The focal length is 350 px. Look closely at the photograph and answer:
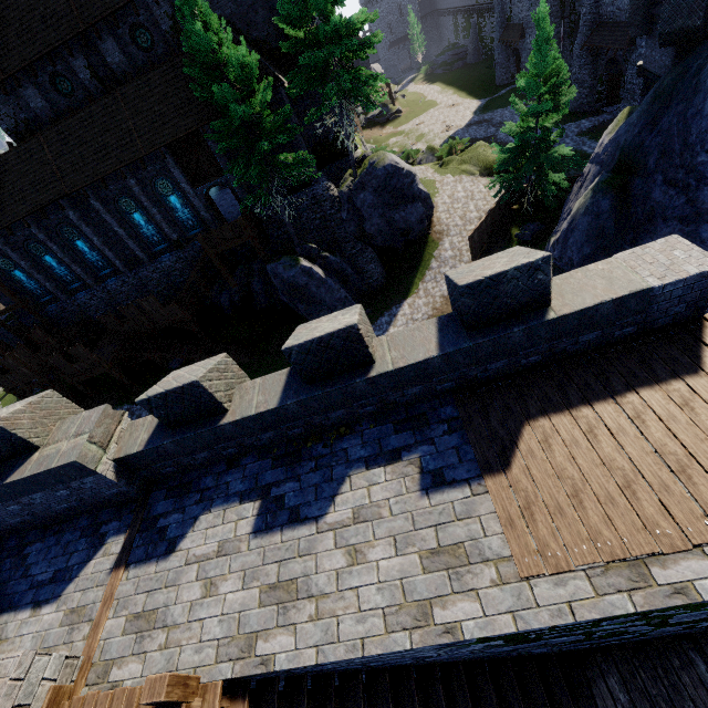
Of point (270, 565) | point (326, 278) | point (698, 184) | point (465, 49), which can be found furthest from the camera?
point (465, 49)

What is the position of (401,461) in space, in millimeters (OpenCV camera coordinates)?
(795, 1825, 5988)

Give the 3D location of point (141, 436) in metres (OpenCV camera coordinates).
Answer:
(-4.40, 1.70, 7.31)

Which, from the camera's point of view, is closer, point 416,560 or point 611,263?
point 416,560

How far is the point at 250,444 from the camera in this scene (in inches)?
281

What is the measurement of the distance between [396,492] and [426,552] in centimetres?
96

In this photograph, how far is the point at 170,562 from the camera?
6254mm

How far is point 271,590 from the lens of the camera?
5.34 m

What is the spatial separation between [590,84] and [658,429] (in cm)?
4227

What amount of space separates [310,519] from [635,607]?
4.28 metres

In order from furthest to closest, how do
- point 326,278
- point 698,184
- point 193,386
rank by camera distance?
point 326,278 → point 698,184 → point 193,386

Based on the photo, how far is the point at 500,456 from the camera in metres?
5.39

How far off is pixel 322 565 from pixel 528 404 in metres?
4.10

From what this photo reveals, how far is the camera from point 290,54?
21.6 meters

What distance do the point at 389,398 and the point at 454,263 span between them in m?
19.9

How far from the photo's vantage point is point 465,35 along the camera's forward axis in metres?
66.7

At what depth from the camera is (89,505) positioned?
7637 millimetres

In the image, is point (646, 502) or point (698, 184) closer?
point (646, 502)

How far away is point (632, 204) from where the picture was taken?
15664 mm

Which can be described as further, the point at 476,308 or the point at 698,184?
the point at 698,184

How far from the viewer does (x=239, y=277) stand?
2633cm

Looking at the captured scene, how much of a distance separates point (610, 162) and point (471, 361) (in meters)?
17.5

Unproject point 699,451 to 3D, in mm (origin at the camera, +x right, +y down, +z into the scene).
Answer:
(4410, 1249, 4516)
